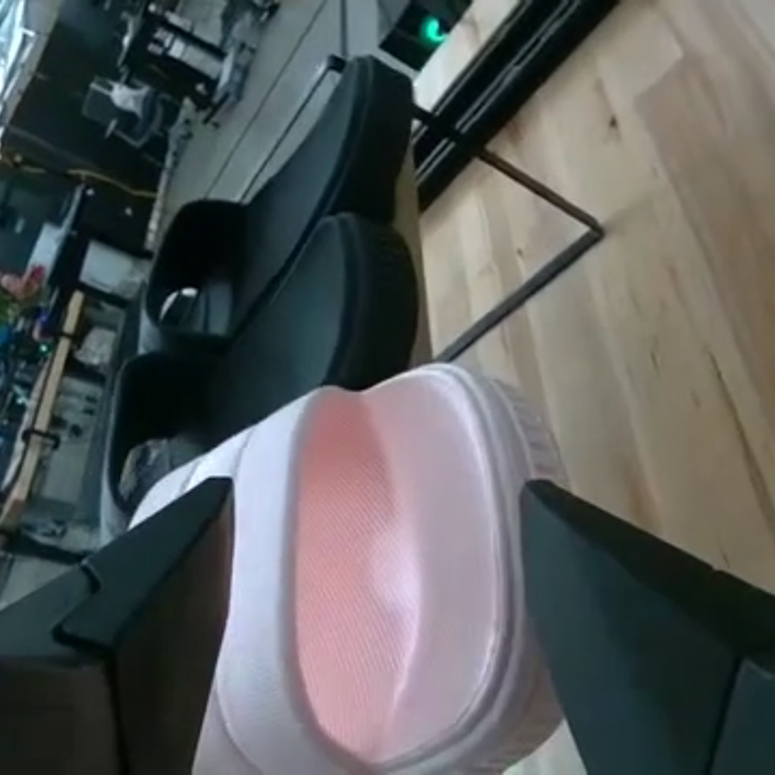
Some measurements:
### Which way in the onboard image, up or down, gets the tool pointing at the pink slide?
Down.

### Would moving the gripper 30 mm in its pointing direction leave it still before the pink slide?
No.

